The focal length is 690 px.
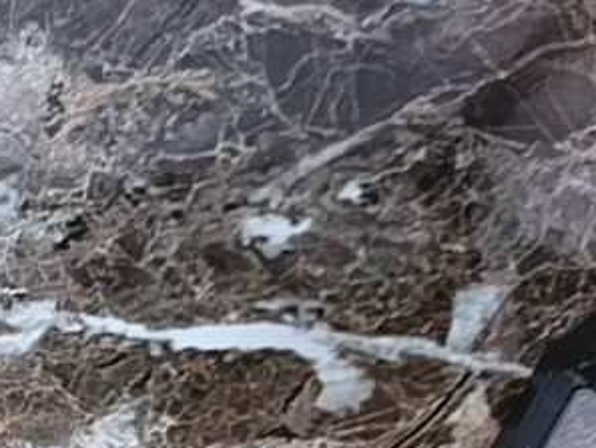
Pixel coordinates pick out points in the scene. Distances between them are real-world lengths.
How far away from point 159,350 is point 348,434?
0.133 ft

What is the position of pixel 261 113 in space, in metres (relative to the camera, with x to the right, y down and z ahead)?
(-0.007, -0.022, 0.135)

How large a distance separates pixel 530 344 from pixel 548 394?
0.013 meters

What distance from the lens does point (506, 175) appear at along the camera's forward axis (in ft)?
0.432

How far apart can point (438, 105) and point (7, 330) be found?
10.0 centimetres

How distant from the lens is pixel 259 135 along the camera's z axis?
135 millimetres

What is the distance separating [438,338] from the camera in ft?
0.426

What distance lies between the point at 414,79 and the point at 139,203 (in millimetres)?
60

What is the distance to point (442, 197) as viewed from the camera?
0.433 feet

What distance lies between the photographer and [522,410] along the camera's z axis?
0.122 meters

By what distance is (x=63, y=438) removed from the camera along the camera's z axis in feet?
0.435

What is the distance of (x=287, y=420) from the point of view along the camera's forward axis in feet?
0.428

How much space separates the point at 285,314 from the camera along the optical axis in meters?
0.132

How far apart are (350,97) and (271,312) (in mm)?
45

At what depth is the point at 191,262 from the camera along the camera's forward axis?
0.439 feet

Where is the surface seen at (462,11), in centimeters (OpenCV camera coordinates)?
(3.3, -4.4, 13.5)

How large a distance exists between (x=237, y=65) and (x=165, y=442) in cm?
7.7

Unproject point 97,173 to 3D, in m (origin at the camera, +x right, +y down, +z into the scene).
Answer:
(-0.041, -0.010, 0.136)
